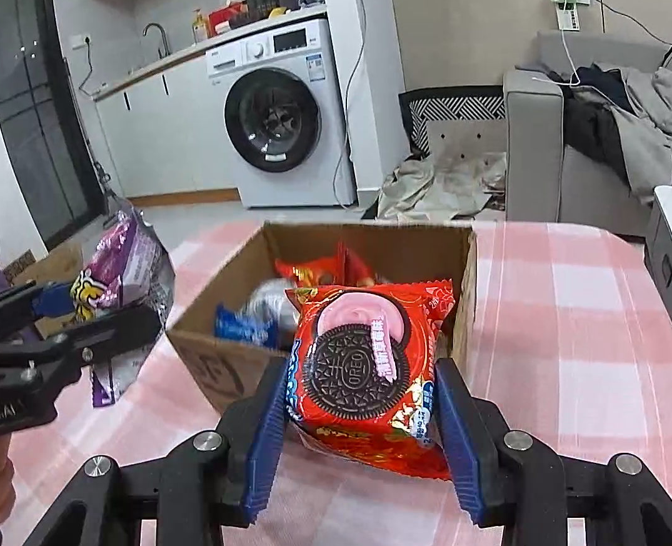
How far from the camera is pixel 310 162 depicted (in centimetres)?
200.8

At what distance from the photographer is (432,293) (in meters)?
0.142

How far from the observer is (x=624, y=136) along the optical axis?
3.394 feet

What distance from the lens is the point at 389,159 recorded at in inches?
78.69

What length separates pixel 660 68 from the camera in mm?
1098

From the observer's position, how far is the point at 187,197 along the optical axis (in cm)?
266.4

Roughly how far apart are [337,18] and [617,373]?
1.808 meters

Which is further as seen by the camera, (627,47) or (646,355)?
(627,47)

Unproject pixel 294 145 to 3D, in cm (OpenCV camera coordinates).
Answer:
(-21.9, -66.1, 191.5)

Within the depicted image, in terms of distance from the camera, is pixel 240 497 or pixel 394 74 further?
pixel 394 74

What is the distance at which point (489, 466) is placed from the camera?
0.228ft

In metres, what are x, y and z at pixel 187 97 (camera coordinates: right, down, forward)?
(-0.965, -1.114, 2.148)

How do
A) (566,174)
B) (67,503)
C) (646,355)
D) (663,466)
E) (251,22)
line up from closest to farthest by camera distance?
(67,503), (663,466), (646,355), (566,174), (251,22)

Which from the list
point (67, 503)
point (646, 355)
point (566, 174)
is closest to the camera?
point (67, 503)

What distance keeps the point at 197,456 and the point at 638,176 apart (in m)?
1.513

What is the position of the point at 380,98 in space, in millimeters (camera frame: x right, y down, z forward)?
(220, -904, 1838)

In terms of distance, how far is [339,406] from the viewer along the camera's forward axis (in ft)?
0.335

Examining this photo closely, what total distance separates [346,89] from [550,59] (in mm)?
1274

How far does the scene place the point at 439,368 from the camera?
112 mm

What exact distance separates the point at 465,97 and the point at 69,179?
118.56 inches

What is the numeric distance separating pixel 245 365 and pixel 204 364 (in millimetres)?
51

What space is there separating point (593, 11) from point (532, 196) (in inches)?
61.97

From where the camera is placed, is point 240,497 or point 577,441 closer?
point 240,497
